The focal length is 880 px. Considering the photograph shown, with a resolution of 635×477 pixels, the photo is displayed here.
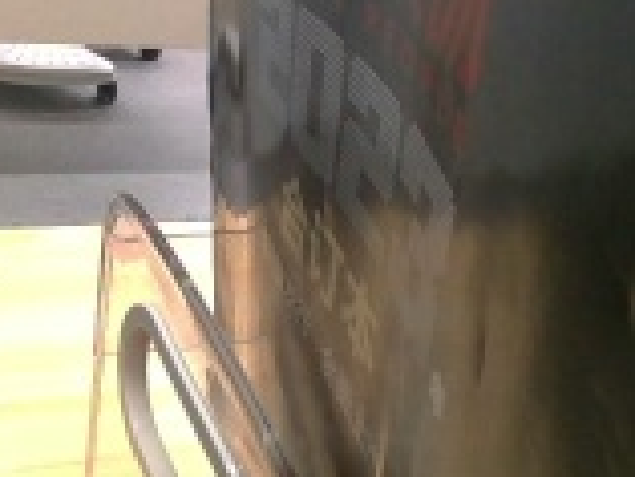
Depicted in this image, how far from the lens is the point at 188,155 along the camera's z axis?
1843mm

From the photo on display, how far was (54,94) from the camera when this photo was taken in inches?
77.44

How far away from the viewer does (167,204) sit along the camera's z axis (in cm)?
164.9

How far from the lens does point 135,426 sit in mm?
222

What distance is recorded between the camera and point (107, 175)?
1.704 metres

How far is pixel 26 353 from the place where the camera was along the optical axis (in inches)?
14.88

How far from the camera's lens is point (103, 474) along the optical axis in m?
0.296
